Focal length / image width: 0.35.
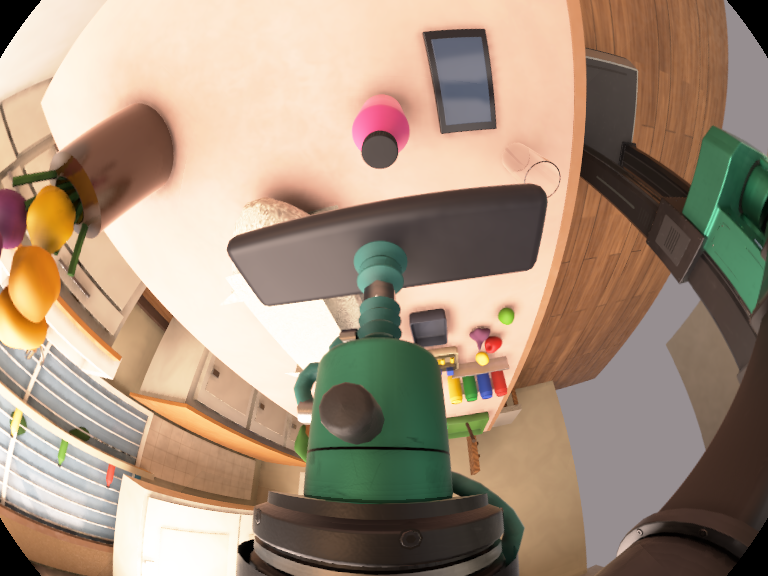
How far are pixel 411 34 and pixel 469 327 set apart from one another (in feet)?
2.47

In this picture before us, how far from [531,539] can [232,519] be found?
3.11 metres

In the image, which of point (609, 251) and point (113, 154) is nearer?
point (113, 154)

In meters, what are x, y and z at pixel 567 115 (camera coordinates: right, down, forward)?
(0.339, -0.319, 0.345)

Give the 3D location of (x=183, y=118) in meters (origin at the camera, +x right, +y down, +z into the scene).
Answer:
(-0.382, -0.323, 0.341)

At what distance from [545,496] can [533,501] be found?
0.16m

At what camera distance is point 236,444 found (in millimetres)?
2049

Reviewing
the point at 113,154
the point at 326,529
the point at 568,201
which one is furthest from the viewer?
the point at 568,201

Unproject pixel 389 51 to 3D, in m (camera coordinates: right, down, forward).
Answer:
(0.008, -0.362, 0.301)

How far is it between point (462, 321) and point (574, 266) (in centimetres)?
142.6

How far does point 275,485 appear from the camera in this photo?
9.172 feet

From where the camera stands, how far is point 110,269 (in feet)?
3.03

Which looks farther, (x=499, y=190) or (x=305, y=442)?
(x=305, y=442)

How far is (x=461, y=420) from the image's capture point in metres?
1.43

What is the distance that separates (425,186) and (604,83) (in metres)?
1.00

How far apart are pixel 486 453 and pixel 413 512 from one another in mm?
3492

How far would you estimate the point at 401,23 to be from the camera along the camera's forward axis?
0.871 ft

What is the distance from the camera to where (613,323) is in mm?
2144

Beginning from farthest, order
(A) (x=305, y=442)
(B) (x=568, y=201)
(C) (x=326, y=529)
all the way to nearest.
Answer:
(A) (x=305, y=442) > (B) (x=568, y=201) > (C) (x=326, y=529)

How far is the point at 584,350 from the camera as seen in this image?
2505 millimetres

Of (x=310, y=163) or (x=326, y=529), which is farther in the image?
(x=310, y=163)

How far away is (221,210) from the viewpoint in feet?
1.63

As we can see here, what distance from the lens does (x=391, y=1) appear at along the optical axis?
0.24 m
